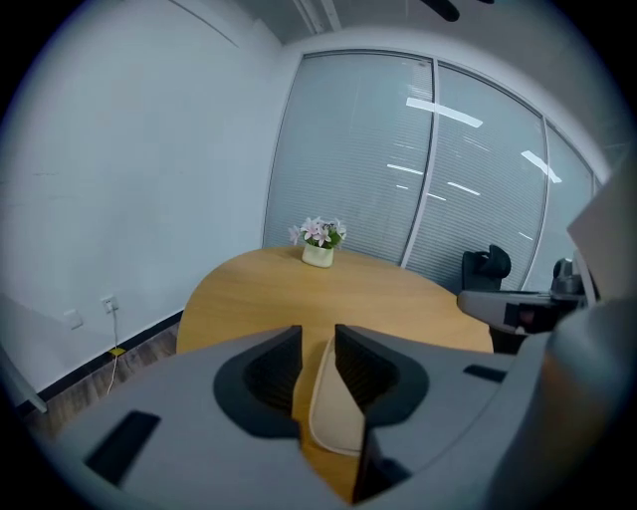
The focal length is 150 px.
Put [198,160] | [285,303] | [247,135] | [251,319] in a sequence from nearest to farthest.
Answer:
[251,319] < [285,303] < [198,160] < [247,135]

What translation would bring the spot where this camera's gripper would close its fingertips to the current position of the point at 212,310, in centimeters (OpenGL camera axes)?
(-21.4, -5.2, -13.3)

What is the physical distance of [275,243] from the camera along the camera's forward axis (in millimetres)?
1116

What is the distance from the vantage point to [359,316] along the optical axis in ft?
1.092

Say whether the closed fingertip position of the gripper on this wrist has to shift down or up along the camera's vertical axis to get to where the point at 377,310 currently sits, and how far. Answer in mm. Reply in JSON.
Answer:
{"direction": "down", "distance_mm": 91}

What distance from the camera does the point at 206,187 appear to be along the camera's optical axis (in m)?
0.710

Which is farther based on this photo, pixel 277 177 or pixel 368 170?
pixel 277 177

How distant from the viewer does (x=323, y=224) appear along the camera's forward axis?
57.1 centimetres

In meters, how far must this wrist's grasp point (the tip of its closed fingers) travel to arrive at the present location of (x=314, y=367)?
0.143

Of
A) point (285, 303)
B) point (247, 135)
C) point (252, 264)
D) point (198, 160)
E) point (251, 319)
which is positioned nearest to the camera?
point (251, 319)

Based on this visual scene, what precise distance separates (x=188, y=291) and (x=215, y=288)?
0.749 m

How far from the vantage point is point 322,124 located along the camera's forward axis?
799 millimetres

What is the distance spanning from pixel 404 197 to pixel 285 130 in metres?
0.929

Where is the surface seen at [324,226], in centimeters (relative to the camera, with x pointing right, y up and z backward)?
(1.9, 10.8, -55.1)

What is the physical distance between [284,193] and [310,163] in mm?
270

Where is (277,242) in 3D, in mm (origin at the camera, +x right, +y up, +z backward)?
(-324, 99, -1110)

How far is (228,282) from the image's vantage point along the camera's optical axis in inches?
13.40

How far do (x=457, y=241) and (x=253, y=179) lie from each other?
141.4 cm

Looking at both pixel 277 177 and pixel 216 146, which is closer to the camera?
pixel 216 146

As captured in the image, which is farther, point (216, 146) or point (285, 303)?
point (216, 146)

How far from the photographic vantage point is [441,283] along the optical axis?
0.841 m

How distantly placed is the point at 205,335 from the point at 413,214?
3.421ft

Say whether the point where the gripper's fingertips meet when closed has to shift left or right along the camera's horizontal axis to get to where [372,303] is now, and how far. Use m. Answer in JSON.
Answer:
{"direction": "right", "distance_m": 0.140}

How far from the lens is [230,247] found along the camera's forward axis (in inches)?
37.60

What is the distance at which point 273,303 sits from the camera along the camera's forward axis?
0.315m

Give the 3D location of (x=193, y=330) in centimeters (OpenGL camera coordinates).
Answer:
(-20.7, -12.3, -18.8)

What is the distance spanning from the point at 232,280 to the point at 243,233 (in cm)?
76.1
